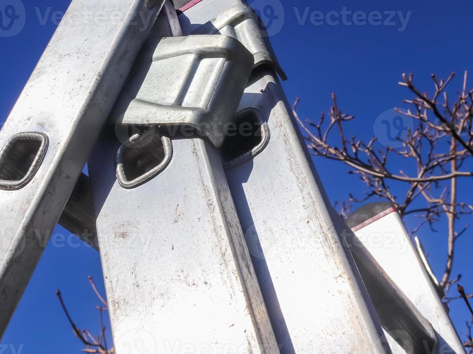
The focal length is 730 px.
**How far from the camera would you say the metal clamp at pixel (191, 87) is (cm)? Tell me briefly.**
Close to 50.6 centimeters.

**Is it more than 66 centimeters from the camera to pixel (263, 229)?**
no

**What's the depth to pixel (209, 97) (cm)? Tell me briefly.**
Close to 49.8 centimeters.

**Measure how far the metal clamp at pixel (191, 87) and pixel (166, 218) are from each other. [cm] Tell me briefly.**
~9.5 centimeters

